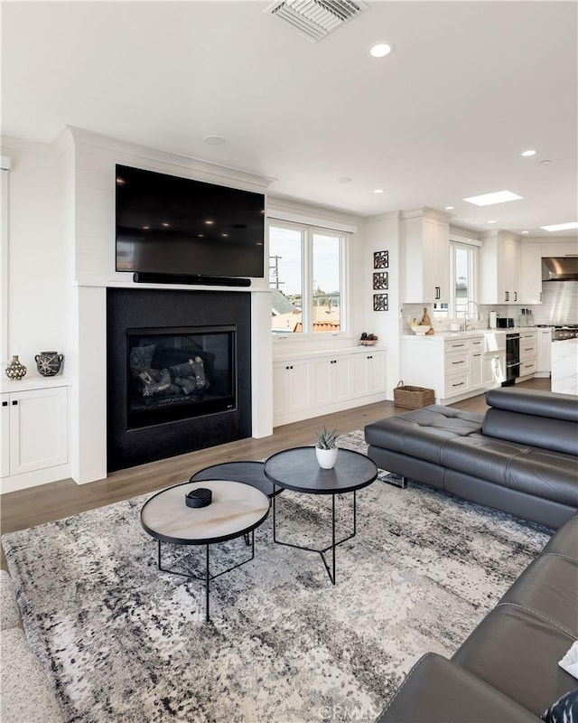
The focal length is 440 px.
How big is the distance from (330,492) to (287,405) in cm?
318

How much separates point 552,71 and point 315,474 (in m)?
2.74

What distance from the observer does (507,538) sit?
2.52 m

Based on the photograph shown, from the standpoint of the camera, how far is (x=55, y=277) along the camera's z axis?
12.1 ft

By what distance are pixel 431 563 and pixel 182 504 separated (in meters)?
1.30

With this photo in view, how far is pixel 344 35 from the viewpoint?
225 centimetres

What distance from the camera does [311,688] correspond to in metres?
1.52

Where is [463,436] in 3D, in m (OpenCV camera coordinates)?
(1.21, 0.52, 3.06)

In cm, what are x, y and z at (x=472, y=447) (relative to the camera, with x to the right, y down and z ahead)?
(116, 55, 279)

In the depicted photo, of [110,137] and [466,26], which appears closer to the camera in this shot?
[466,26]

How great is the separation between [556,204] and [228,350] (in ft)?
15.9

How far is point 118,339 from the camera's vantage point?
3695 mm

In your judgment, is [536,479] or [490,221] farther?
[490,221]

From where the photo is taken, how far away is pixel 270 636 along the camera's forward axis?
5.82ft

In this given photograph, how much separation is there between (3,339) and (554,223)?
7.89m

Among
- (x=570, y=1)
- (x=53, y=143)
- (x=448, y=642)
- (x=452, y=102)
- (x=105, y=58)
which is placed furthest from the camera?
(x=53, y=143)

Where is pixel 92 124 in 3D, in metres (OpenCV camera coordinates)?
(-1.43, -1.73, 3.22)

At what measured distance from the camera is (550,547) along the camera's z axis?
170 cm

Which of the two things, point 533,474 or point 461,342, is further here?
point 461,342

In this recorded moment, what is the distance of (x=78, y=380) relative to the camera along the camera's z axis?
3.44 m

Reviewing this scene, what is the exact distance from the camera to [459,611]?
190 cm

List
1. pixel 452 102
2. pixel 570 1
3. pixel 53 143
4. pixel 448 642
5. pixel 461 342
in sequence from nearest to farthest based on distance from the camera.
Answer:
pixel 448 642 < pixel 570 1 < pixel 452 102 < pixel 53 143 < pixel 461 342

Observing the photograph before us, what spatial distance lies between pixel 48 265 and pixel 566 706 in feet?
13.3
